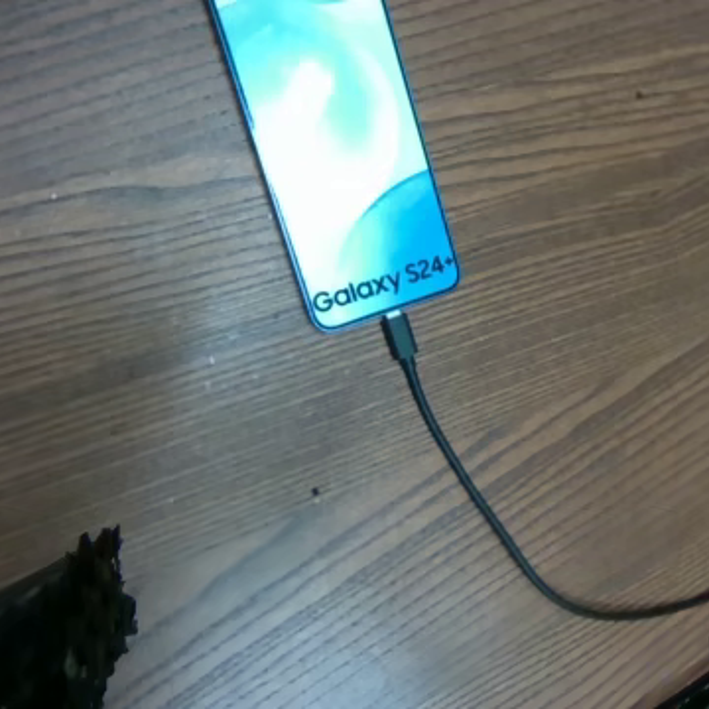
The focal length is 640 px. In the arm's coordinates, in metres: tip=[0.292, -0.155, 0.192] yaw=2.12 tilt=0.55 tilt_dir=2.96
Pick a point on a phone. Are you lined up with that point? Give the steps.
Phone: pixel (310, 48)
Spot straight below the gripper: (248, 408)
Error right in the picture ≈ 0.025 m
Error up in the picture ≈ 0.155 m
Picture right, in the arm's axes = (cos(yaw), sin(yaw)) = (cos(2.12), sin(2.12)) = (-0.522, 0.853)
Picture up, in the arm's axes = (-sin(yaw), cos(yaw)) = (-0.853, -0.522)
Move = error right × picture right + error up × picture up = 0.025 × (-0.522, 0.853) + 0.155 × (-0.853, -0.522) = (-0.145, -0.060) m
Goal = tip + move = (0.292, -0.155) + (-0.145, -0.060) = (0.147, -0.215) m
Length of the move = √((-0.145)² + (-0.060)²) = 0.157 m
Lined up (within 0.02 m)? 0.157 ≥ 0.02, so no
